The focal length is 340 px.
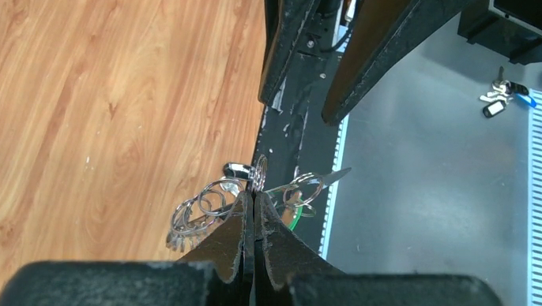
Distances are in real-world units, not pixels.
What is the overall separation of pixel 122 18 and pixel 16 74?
0.162 metres

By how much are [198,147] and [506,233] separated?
50.5 cm

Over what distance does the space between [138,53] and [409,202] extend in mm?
460

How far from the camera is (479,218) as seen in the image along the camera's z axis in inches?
21.79

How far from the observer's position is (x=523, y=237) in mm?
565

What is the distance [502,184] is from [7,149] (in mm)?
738

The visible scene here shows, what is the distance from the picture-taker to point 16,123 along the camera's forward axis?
0.423m

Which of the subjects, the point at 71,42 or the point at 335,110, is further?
the point at 71,42

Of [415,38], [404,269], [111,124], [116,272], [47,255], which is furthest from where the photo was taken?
[404,269]

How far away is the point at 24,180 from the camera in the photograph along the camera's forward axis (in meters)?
0.411

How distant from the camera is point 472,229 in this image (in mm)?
546

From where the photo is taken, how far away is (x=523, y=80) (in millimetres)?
643

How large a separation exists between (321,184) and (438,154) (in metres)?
0.213

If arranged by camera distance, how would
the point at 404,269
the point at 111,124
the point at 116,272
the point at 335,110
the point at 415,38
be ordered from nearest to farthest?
the point at 116,272
the point at 415,38
the point at 335,110
the point at 111,124
the point at 404,269

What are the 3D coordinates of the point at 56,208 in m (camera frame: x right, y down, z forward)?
(-0.269, 0.070, 0.412)

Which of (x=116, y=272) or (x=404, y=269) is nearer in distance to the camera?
(x=116, y=272)

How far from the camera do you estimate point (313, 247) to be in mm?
475

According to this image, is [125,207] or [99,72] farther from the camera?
[99,72]

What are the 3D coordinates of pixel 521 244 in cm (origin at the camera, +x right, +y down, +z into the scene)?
(40.3, 14.9, 56.1)

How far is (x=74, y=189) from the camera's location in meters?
0.422

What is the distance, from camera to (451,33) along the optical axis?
62.7 centimetres

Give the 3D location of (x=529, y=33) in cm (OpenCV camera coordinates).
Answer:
(42.4, -19.6, 57.6)

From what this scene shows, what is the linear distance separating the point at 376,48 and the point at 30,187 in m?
0.448
